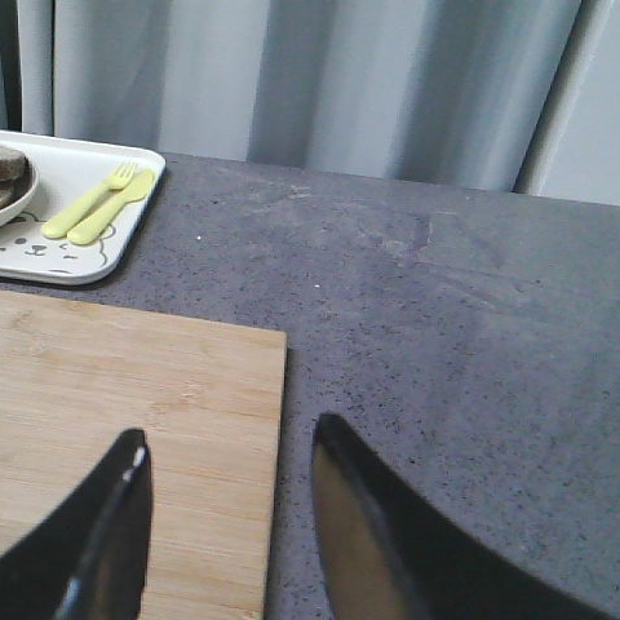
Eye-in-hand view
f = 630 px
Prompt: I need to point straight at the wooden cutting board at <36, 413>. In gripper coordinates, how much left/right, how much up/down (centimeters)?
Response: left 10.7 centimetres / down 11.1 centimetres

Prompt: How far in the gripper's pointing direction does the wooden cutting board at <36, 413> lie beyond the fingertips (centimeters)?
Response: 20.4 centimetres

